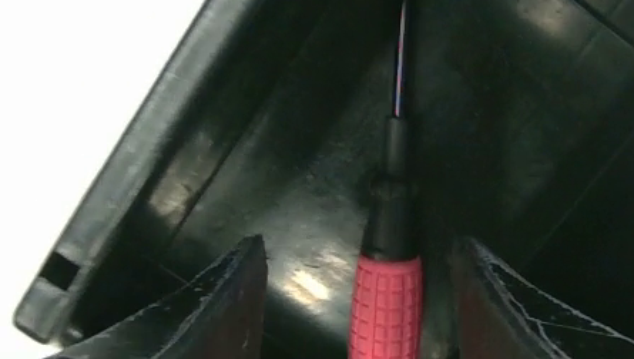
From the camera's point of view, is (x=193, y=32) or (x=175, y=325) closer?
(x=175, y=325)

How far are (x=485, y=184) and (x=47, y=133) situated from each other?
0.466 feet

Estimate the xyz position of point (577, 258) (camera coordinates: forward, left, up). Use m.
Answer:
(0.181, -0.079, -0.024)

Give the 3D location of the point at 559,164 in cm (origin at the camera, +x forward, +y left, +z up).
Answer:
(18.7, -7.6, 0.5)

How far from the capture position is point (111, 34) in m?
0.196

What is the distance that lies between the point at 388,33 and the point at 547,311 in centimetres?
11.4

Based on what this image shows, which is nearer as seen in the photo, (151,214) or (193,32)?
(193,32)

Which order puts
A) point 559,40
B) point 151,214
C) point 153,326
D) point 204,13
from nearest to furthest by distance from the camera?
point 153,326, point 204,13, point 151,214, point 559,40

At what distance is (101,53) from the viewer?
0.198 meters

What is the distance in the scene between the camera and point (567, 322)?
0.089 meters

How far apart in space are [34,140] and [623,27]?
0.187 metres

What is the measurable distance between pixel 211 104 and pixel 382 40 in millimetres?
67

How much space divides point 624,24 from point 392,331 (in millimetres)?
114

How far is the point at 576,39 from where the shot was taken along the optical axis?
0.179 metres

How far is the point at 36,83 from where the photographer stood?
0.666ft

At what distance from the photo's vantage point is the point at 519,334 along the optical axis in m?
0.085

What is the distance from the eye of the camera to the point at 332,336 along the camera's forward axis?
21.1cm

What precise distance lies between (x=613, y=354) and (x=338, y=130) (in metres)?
0.129

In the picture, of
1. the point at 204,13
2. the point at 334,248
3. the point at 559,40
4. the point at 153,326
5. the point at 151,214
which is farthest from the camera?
the point at 334,248

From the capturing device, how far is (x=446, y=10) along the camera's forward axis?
18.2 centimetres

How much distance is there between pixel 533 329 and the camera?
0.086m

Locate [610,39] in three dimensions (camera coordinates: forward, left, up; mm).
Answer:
(176, -87, 42)
